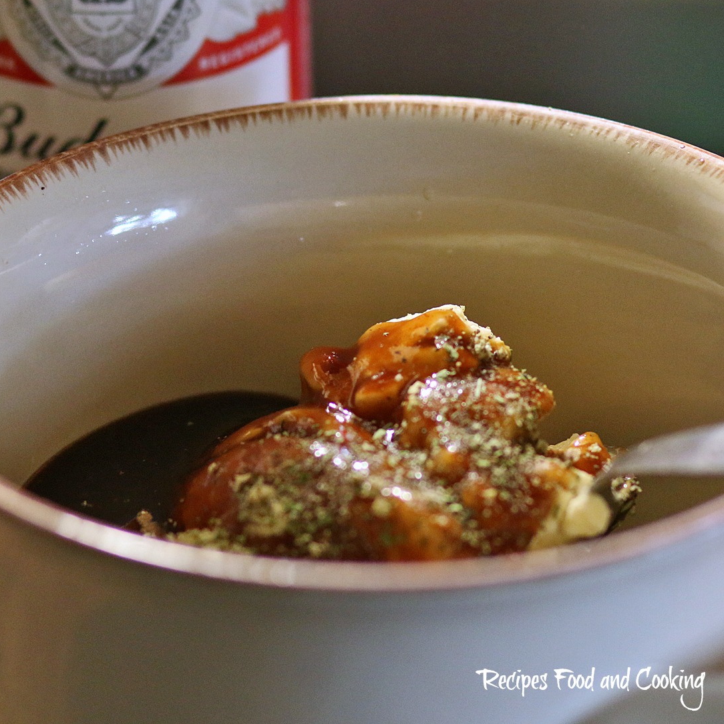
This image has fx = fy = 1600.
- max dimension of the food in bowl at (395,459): 8.3 cm.
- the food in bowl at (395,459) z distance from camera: 23.2 cm.
